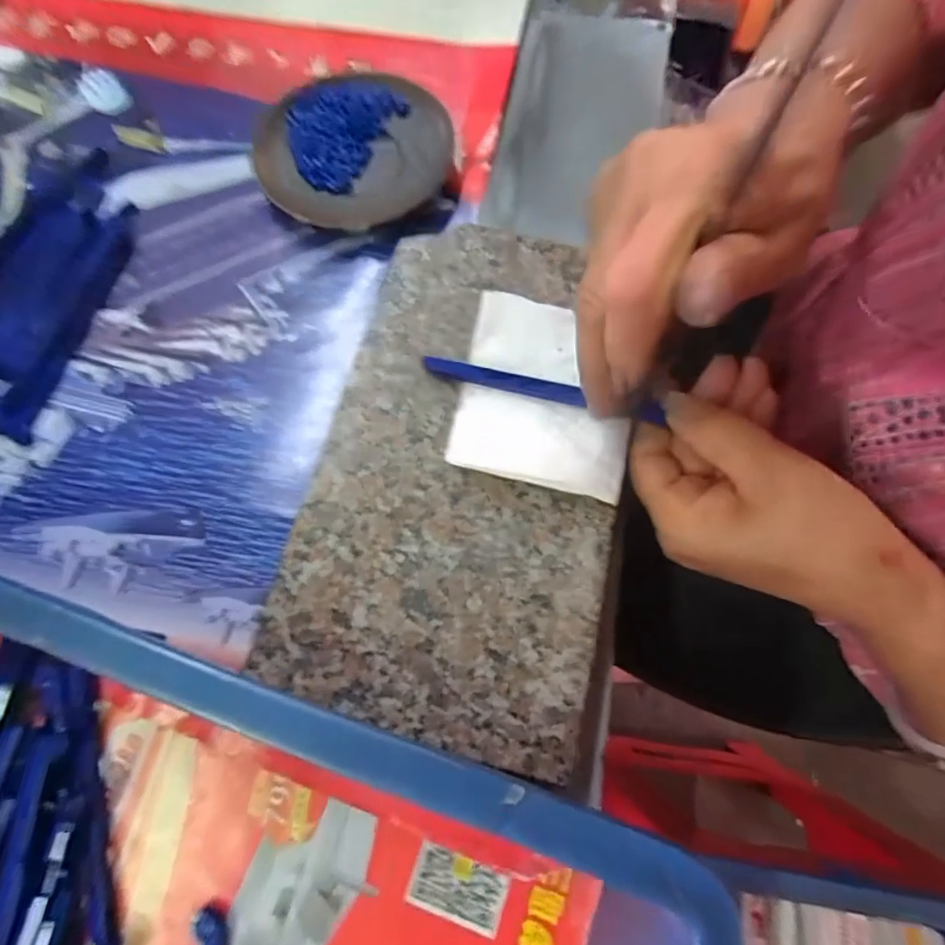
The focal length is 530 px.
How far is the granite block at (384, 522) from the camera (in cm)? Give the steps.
Edge pixels: (469, 224), (469, 759)
Physical size ≈ 25.1 cm
Size in the image = 759 - 224 = 535 px
Distance from the camera = focal length · physical size / size in the image = 530 · 25.1 / 535 = 24.9 cm
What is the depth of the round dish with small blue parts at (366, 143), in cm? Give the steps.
Edge pixels: (252, 149), (456, 149)
Physical size ≈ 12.1 cm
Size in the image = 456 - 252 = 204 px
Distance from the camera = focal length · physical size / size in the image = 530 · 12.1 / 204 = 31.4 cm
